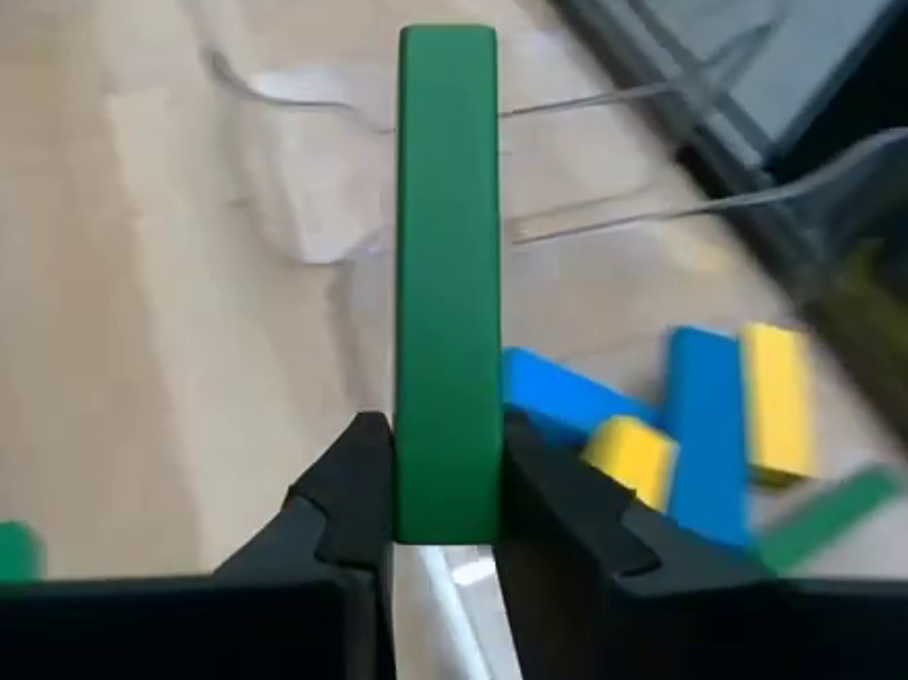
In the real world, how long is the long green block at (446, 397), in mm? Estimated 74 mm.
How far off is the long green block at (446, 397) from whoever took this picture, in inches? 3.7 in or so.
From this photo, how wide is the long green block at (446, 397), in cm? It measures about 1.4 cm.
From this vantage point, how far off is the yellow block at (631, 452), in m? Its depth is about 0.248 m.
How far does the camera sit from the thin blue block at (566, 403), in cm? I'd say 26.4 cm.
